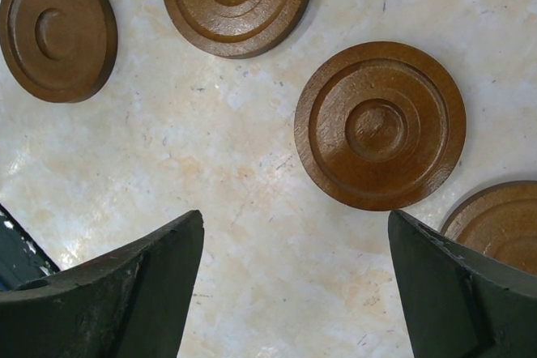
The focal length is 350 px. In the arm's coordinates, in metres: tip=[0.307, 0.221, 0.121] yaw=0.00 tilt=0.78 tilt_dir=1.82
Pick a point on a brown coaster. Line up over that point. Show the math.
Brown coaster: pixel (381, 120)
Where the gripper would land: (330, 183)
Error right in the image ≈ 0.033 m
Error up in the image ≈ 0.044 m
Image right, in the arm's axes = (cos(yaw), sin(yaw)) = (cos(0.00), sin(0.00)) = (1.000, 0.000)
Image up, in the arm's axes = (-sin(yaw), cos(yaw)) = (0.000, 1.000)
Move = error right × image right + error up × image up = 0.033 × (1.000, 0.000) + 0.044 × (0.000, 1.000) = (0.033, 0.044) m
Goal = tip + move = (0.307, 0.221) + (0.033, 0.044) = (0.340, 0.265) m
Distance to move = √(0.033² + 0.044²) = 0.055 m
Already lined up (within 0.02 m)? 0.055 ≥ 0.02, so no
